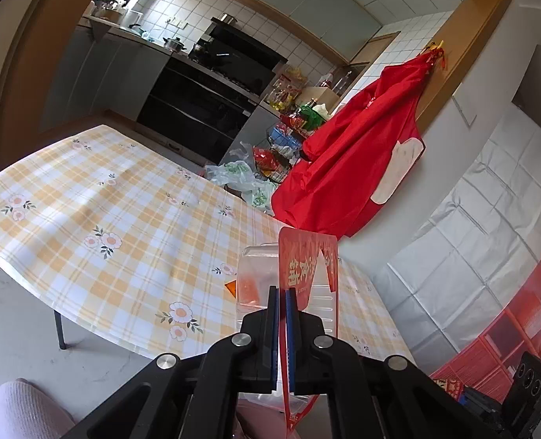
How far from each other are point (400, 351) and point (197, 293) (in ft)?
2.188

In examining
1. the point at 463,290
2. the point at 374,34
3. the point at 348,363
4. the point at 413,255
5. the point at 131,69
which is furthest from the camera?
the point at 374,34

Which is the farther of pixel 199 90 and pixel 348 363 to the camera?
pixel 199 90

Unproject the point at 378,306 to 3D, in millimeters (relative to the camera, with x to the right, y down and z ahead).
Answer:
(405, 323, 801)

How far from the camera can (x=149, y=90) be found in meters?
1.695

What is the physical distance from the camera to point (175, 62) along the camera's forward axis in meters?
1.618

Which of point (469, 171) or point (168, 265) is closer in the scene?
point (168, 265)

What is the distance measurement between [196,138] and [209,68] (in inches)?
25.68

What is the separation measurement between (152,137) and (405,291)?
7.227ft

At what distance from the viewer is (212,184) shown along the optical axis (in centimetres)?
77.3

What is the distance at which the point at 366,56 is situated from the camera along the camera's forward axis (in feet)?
5.671

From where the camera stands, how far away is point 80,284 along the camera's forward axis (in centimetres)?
25.1

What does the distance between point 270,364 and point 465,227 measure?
111.2 cm

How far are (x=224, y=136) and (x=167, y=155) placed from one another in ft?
1.741

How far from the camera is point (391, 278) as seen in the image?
1.001 m

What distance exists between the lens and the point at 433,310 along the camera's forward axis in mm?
827

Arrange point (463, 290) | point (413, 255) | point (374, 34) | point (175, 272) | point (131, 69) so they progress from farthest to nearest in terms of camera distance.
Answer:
point (374, 34) → point (131, 69) → point (413, 255) → point (463, 290) → point (175, 272)

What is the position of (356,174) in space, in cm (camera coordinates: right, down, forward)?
(29.3, -15.8, 78.4)

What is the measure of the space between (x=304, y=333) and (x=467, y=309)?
1.090 metres

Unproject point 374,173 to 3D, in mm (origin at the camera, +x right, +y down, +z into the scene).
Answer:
(359, -162, 774)

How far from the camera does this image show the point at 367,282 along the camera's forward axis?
3.027 ft

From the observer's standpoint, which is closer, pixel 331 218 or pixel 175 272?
pixel 175 272

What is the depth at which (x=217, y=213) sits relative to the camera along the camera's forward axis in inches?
25.36
